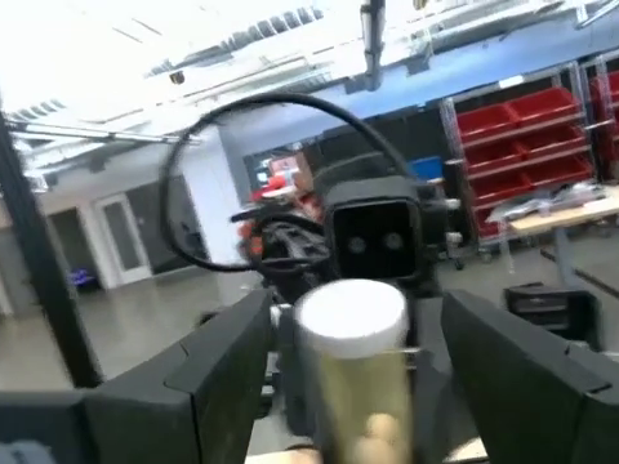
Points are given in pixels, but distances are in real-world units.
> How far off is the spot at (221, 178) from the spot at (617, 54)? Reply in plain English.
I get 445 centimetres.
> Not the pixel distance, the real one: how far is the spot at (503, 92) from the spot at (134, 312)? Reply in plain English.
Estimated: 481 centimetres.
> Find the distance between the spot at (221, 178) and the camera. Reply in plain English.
Somewhere near 550 centimetres.
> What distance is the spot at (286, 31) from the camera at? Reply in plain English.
Depth: 392 centimetres.
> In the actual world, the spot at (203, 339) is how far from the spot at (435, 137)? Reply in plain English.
Just about 451 centimetres.
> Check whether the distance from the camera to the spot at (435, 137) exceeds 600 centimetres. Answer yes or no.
No
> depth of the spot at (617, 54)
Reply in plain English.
I'd estimate 375 centimetres.
